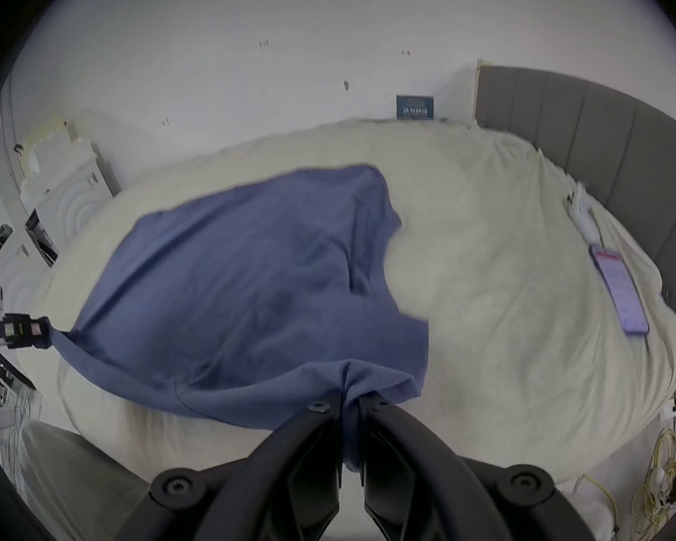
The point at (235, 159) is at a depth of 695 mm.
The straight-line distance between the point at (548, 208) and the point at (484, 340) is 325 mm.
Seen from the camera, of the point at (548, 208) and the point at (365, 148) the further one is the point at (365, 148).
